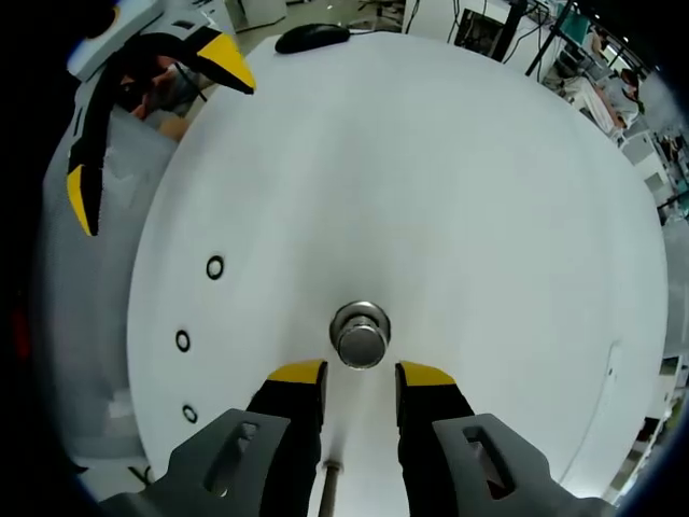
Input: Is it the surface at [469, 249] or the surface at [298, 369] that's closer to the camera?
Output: surface at [298, 369]
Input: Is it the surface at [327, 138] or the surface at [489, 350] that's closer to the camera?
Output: surface at [489, 350]
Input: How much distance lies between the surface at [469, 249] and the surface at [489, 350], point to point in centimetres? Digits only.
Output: 7.7
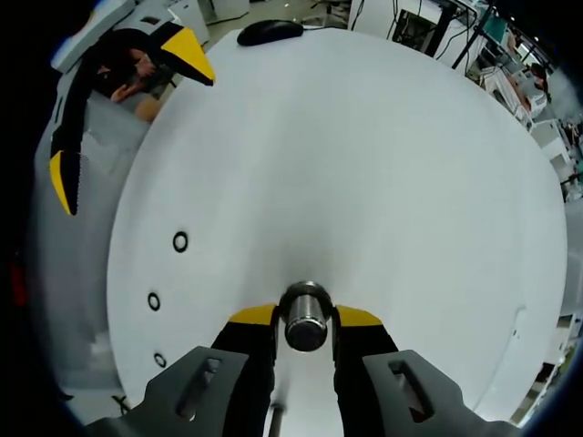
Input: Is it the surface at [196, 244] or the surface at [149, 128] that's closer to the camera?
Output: surface at [196, 244]
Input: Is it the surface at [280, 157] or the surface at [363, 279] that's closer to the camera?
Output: surface at [363, 279]
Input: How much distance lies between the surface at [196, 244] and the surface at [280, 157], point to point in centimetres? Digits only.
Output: 10.4
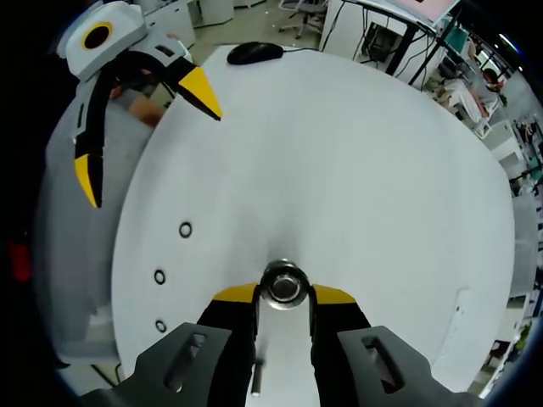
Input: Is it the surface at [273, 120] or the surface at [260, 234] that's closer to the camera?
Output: surface at [260, 234]
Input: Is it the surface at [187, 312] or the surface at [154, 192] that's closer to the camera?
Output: surface at [187, 312]
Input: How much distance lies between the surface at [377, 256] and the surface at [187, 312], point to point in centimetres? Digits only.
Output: 23.2
